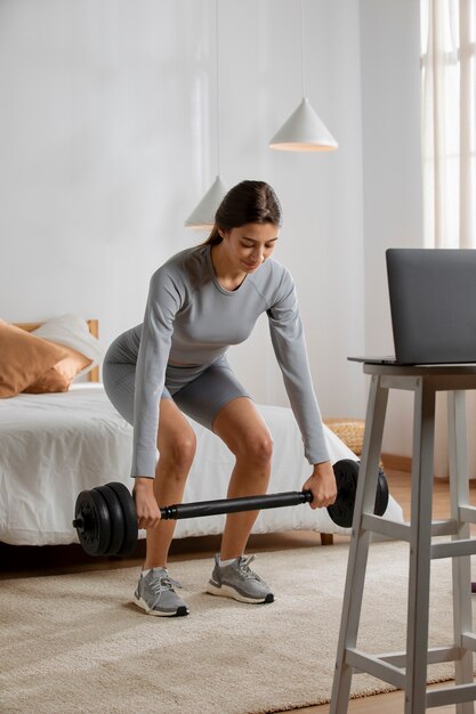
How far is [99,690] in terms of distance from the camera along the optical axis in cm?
239

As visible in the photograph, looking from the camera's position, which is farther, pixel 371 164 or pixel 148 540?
pixel 371 164

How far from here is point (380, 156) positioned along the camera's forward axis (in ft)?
21.1

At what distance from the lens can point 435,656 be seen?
2.06 metres

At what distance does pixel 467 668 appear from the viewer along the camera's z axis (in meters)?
2.12

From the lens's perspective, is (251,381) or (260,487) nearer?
(260,487)

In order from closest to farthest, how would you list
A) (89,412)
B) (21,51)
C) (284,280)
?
(284,280)
(89,412)
(21,51)

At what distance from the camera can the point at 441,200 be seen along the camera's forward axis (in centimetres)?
579

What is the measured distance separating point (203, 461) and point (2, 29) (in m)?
3.02

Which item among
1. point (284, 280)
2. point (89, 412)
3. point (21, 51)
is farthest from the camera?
point (21, 51)

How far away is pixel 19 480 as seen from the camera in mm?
3533

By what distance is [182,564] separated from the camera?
376 centimetres

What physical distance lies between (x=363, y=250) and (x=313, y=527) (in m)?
3.03

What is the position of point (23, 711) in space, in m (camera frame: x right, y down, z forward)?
(-0.45, 0.74, 2.26)

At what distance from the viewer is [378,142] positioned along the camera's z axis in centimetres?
644

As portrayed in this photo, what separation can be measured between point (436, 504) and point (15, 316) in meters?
2.40

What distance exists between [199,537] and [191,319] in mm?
1551

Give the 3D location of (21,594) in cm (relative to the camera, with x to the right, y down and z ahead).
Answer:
(-67, 74, 333)

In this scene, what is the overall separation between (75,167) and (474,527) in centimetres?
289

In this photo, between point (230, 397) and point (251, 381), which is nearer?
point (230, 397)

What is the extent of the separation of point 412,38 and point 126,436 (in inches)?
135

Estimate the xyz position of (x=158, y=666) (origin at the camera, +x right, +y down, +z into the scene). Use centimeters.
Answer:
(-19, 74, 257)

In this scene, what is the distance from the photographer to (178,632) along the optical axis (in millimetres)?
2883
